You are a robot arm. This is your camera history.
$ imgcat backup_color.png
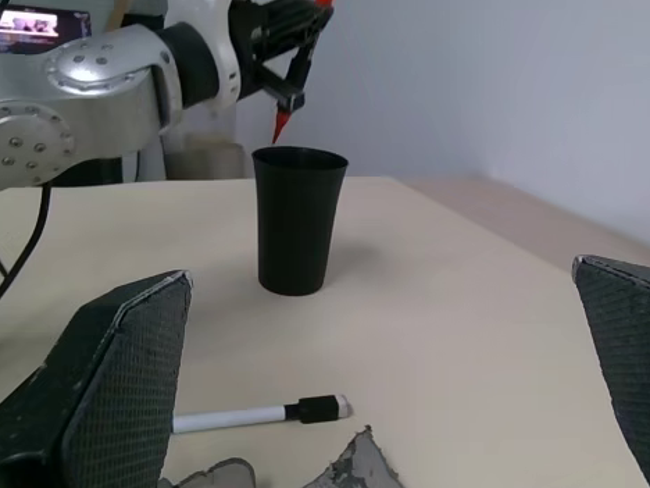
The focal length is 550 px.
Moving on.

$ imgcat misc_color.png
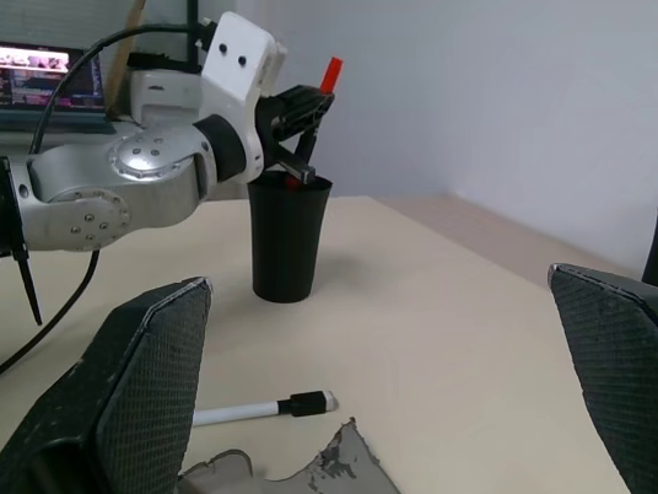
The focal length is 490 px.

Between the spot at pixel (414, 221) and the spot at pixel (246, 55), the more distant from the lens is the spot at pixel (414, 221).
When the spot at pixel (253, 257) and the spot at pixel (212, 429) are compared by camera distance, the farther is the spot at pixel (253, 257).
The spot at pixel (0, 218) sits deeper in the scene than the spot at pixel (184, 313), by 7.9 inches.
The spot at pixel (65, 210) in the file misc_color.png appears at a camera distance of 11.8 inches.
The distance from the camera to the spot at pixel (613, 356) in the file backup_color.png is 3.4 inches.
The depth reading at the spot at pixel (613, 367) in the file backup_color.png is 3.4 inches.
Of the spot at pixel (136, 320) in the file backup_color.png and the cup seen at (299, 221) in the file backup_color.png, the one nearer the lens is the spot at pixel (136, 320) in the file backup_color.png.
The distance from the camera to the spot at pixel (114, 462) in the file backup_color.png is 2.6 inches.
